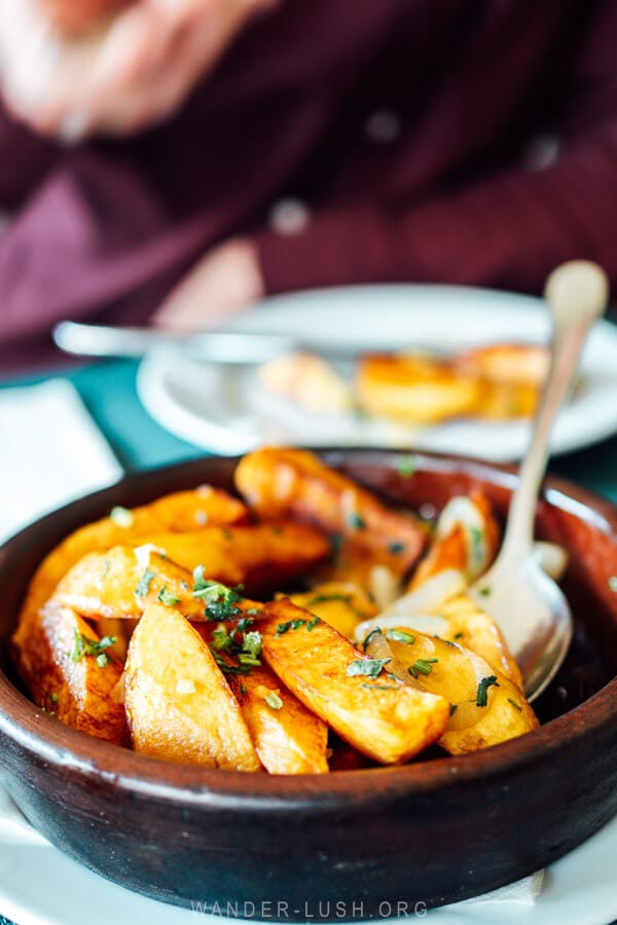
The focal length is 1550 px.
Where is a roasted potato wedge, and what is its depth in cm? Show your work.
Position in the image: (119, 535)
Opposite edges: (12, 638), (216, 488)
Size in pixels = √((216 - 12)² + (638 - 488)²) = 253 px
True size ≈ 7.7 cm
Depth = focal length · true size / size in pixels = 1550 · 7.7 / 253 = 47.2 cm
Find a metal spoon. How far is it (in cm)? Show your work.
Position in the image: (517, 562)
Opposite edges: (527, 695), (579, 260)
Size in pixels = √((579 - 527)² + (695 - 260)²) = 438 px
True size ≈ 13.8 cm
Depth = focal length · true size / size in pixels = 1550 · 13.8 / 438 = 48.8 cm
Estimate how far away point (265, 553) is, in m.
0.473
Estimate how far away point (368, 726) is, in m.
0.380
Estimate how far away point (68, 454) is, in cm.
66.8
